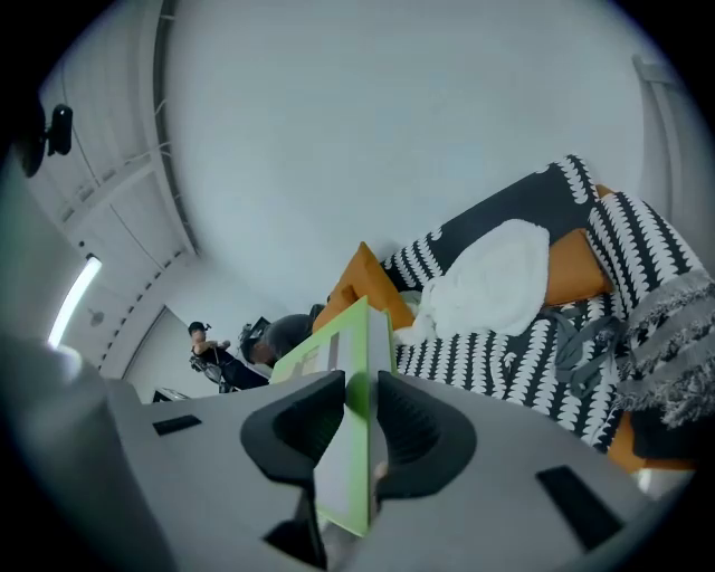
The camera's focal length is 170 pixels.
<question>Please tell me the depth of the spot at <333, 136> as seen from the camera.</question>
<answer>48.6 cm</answer>
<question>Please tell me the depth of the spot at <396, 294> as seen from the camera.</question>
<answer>69.3 cm</answer>
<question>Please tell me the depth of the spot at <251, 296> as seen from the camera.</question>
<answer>276.3 cm</answer>
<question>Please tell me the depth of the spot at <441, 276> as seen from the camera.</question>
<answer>62.7 cm</answer>
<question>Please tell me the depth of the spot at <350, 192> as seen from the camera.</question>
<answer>64.9 cm</answer>
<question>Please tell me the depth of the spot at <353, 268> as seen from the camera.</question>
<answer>77.3 cm</answer>
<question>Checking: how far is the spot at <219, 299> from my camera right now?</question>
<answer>246.5 cm</answer>
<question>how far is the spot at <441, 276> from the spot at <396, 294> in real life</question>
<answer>19.8 cm</answer>
